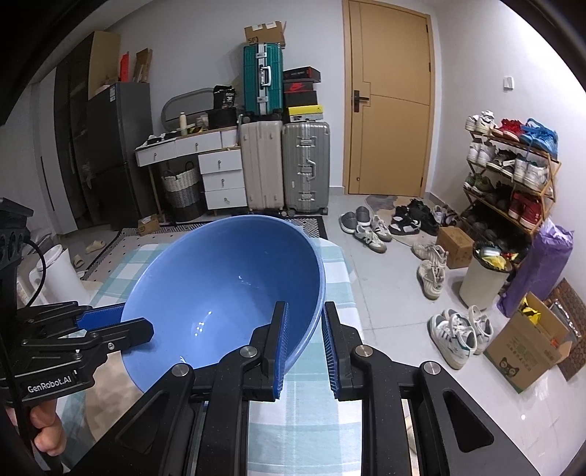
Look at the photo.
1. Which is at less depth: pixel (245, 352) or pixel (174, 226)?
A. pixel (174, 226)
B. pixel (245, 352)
B. pixel (245, 352)
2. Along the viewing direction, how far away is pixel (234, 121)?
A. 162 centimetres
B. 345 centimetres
A. 162 centimetres
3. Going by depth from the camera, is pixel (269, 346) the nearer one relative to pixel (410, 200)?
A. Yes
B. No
A. Yes
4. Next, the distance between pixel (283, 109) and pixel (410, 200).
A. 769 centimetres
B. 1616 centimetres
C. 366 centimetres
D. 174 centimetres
D. 174 centimetres
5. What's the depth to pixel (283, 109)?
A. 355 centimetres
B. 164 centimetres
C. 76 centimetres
B. 164 centimetres
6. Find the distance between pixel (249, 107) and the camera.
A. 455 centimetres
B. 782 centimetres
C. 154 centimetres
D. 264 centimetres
C. 154 centimetres
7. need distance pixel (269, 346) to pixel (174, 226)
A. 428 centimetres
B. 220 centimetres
B. 220 centimetres
